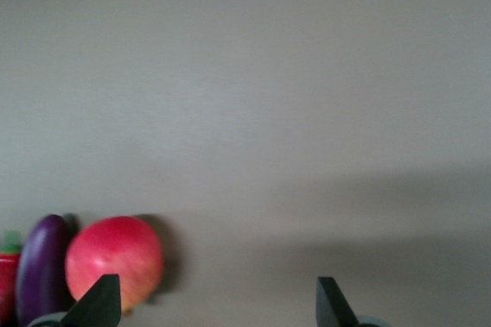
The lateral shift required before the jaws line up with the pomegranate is 82mm to the left.
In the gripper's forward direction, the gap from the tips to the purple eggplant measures 133mm.
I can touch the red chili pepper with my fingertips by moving 216mm to the left, 89mm down and 143mm forward.
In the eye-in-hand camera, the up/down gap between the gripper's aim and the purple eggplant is 73mm down.
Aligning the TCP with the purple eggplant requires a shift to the left.
